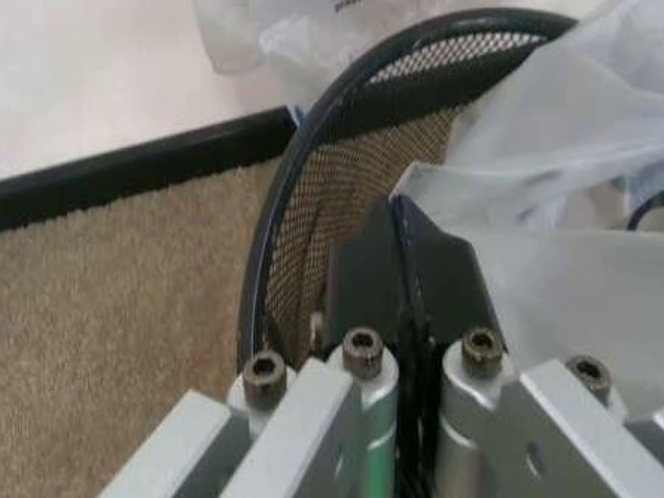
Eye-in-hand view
Please report the distance between the lens and the point at (118, 130). (in inches) Use a full sentence.
In camera coordinates, the point at (118, 130) has a depth of 17 inches.
Please identify which of the point at (566, 388) and the point at (94, 373) is nearest the camera. Use a full sentence.
Of the point at (566, 388) and the point at (94, 373), the one in front from the camera's view is the point at (566, 388).
Give me the range from the camera to the point at (154, 60). (in inches) Use a full sentence.
Measured from the camera, the point at (154, 60) is 15 inches away.
How far off is the point at (289, 474) from whoever took this picture? (in inches) Use a full sentence.
In this image, the depth of the point at (289, 474) is roughly 3 inches.
What distance separates the point at (564, 385) from the camera? (in inches) Use a full sentence.
The point at (564, 385) has a depth from the camera of 3 inches.
Please tell me the depth of the point at (155, 309) as seen from the camera. (in inches) Use a full sentence.
The scene depth at the point at (155, 309) is 18 inches.
How long would a straight line from the point at (118, 130) to the point at (564, 385) be? (in inches) Use a full sentence.
The direct distance between the point at (118, 130) and the point at (564, 385) works out to 17 inches.
